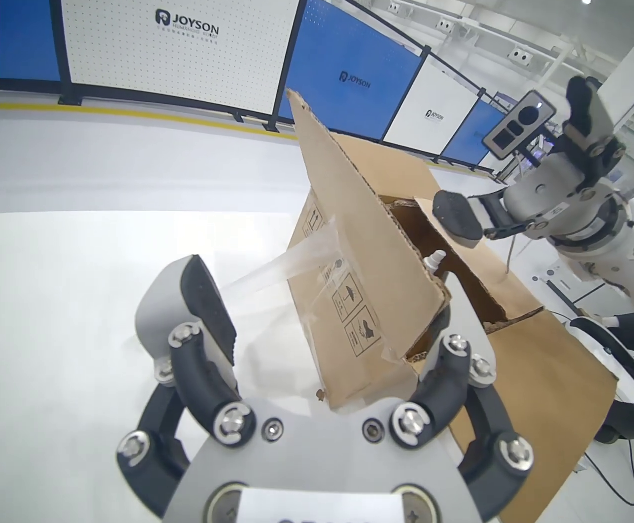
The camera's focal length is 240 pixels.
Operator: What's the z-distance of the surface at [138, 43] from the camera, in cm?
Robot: 145.2 centimeters.
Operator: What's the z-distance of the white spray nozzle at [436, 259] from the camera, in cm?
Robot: 35.5 centimeters.
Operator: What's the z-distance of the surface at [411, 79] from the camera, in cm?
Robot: 251.1 centimeters.
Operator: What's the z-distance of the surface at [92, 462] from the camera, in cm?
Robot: 19.6 centimeters.
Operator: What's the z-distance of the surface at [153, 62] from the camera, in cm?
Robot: 156.9 centimeters.
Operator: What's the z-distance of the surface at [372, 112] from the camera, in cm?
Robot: 264.9 centimeters.
